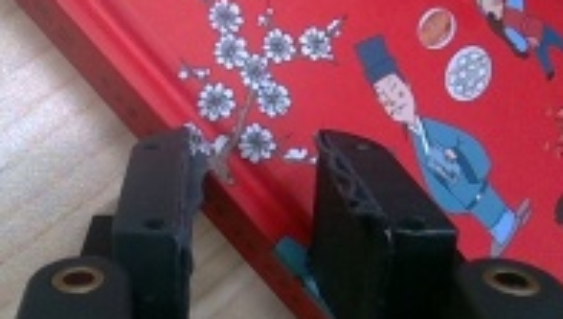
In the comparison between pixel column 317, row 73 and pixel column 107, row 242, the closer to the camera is pixel column 107, row 242.
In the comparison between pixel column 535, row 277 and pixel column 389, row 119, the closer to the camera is pixel column 535, row 277.
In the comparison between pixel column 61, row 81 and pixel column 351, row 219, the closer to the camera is pixel column 351, row 219.
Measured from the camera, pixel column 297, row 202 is 100 millimeters away.
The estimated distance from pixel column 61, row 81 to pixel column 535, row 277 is 80 millimeters.
